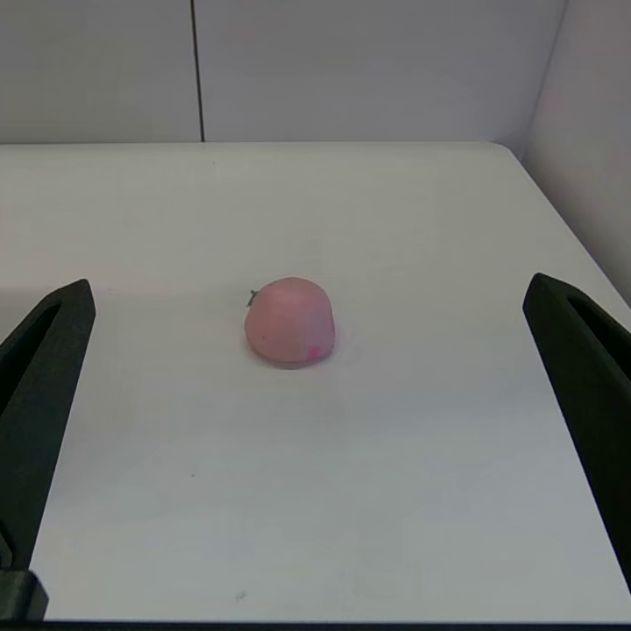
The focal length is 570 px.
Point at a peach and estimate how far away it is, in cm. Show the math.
Position in the image: (290, 321)
Opposite edges: (245, 331), (333, 315)
Apparent size = sqrt((333 - 245)^2 + (331 - 315)^2) = 89 px
True size ≈ 6.3 cm
Depth = focal length * true size / apparent size = 570 * 6.3 / 89 = 40.3 cm
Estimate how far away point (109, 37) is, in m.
0.645
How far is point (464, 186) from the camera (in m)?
0.630
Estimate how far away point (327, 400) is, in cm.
38.0
